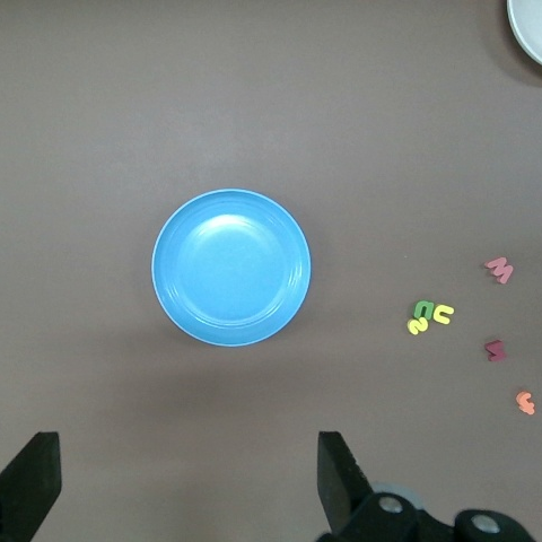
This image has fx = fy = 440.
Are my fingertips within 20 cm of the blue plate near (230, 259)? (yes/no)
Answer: no
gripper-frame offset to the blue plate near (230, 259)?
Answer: right by 2.6 cm, up by 4.9 cm, forward by 40.6 cm
